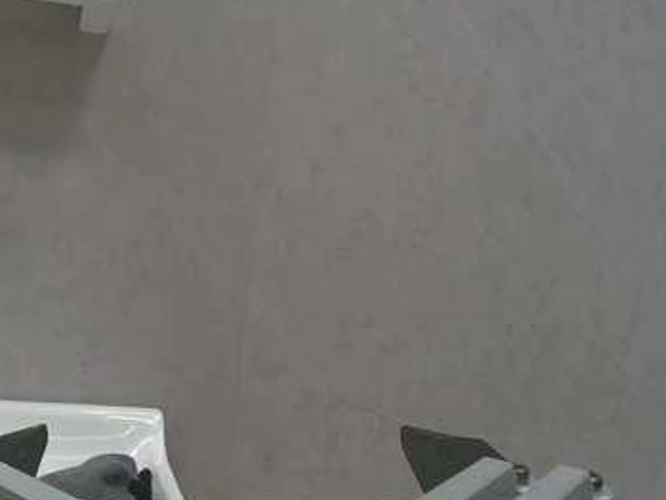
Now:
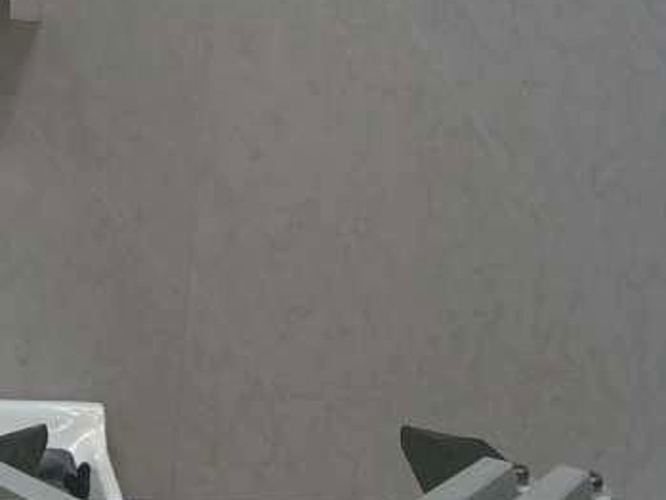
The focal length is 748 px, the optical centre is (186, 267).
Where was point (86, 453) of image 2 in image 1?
[147, 458]
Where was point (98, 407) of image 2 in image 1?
[157, 412]
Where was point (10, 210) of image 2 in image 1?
[76, 218]
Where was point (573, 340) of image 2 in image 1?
[631, 357]
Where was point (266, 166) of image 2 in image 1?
[326, 178]
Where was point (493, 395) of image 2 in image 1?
[548, 410]
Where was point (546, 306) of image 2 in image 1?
[605, 322]
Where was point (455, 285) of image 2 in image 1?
[512, 299]
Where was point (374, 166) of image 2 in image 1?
[434, 179]
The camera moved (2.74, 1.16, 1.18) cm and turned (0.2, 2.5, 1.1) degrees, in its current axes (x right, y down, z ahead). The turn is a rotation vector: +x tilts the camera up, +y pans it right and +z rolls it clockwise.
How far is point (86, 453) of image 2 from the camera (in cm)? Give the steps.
Match in image 1: (147, 458)
Lens distortion: small
With the camera's turn undone = (147, 458) rotated by (-0.2, -2.5, -1.1) degrees = (118, 462)
Disparity in x = 118 − 86 = 32 px
Pixels from centre = 118 − 186 = -68 px
Depth = (focal length × move right − pixels from centre × move ahead) ÷ disparity = (748 × 2.74 − (-68) × 1.18) ÷ 32 = (2049.52 − (-80.24)) ÷ 32 = 2129.76 ÷ 32 = 66.6 cm
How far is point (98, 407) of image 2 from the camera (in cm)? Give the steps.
Match in image 1: (157, 412)
Lens distortion: small
With the camera's turn undone = (157, 412) rotated by (-0.2, -2.5, -1.1) degrees = (127, 416)
Disparity in x = 127 − 98 = 29 px
Pixels from centre = 127 − 186 = -59 px
Depth = (focal length × move right − pixels from centre × move ahead) ÷ disparity = (748 × 2.74 − (-59) × 1.18) ÷ 29 = (2049.52 − (-69.62)) ÷ 29 = 2119.14 ÷ 29 = 73.1 cm
